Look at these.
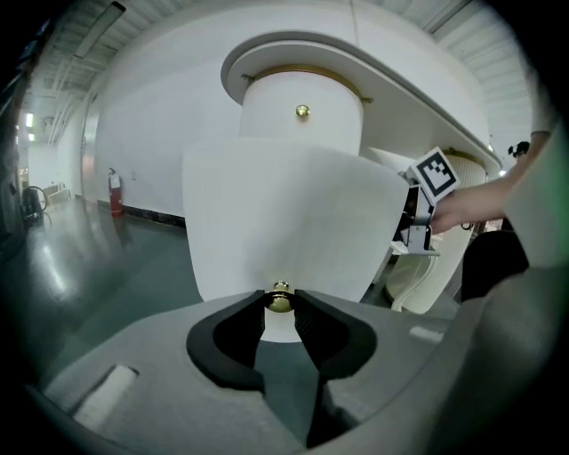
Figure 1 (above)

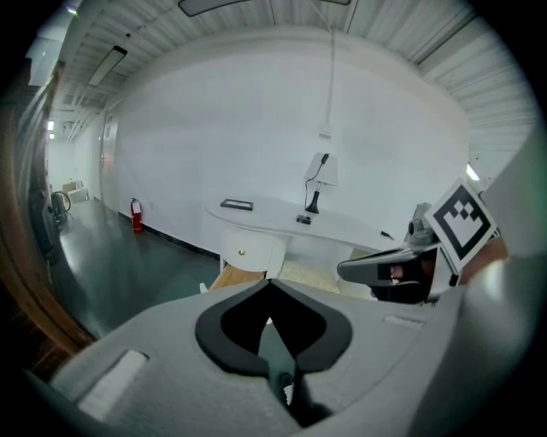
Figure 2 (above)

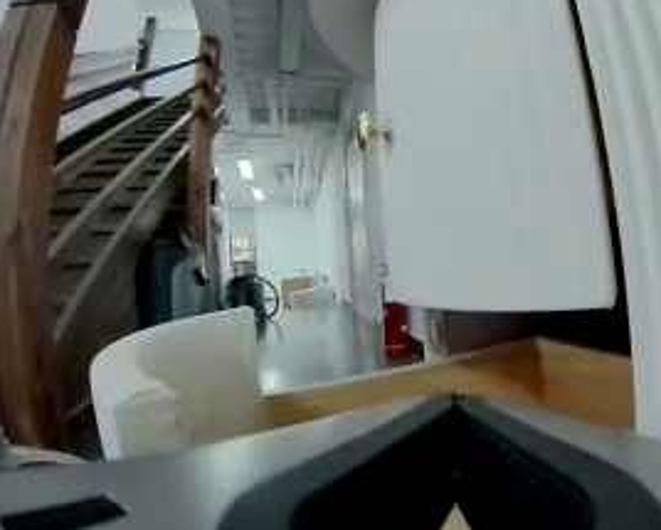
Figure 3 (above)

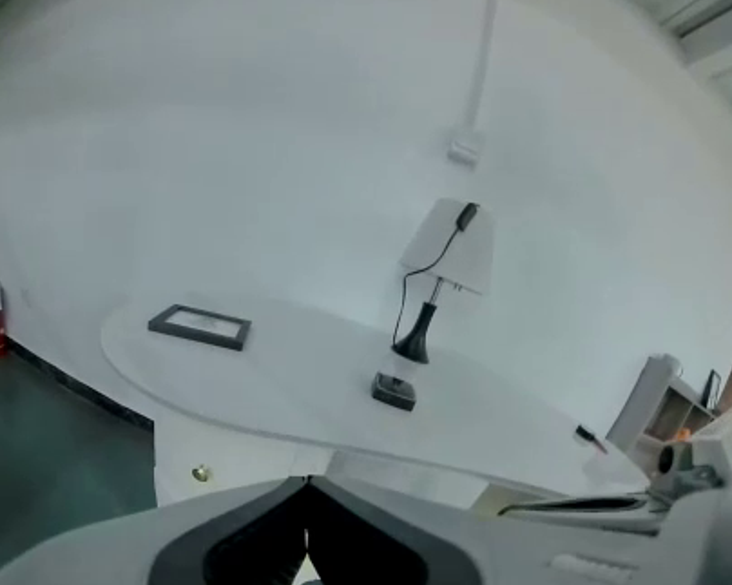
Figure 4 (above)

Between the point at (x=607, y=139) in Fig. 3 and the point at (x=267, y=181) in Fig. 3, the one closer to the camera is the point at (x=607, y=139) in Fig. 3.
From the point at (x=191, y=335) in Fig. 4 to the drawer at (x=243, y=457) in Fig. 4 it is 19.9 centimetres.
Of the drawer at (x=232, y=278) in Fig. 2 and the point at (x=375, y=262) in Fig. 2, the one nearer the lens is the point at (x=375, y=262) in Fig. 2.
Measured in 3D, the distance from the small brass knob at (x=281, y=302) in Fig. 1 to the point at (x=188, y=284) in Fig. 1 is 58.5 centimetres.
